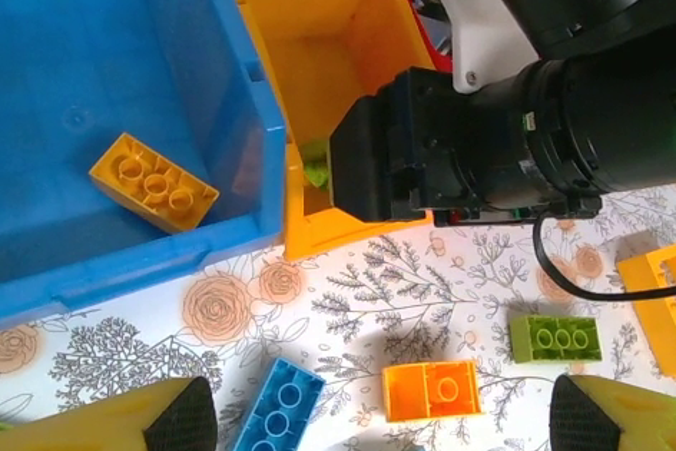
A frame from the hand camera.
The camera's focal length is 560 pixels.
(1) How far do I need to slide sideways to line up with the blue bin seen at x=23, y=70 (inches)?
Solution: left 8.2
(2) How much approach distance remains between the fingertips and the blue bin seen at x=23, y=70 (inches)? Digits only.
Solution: 10.2
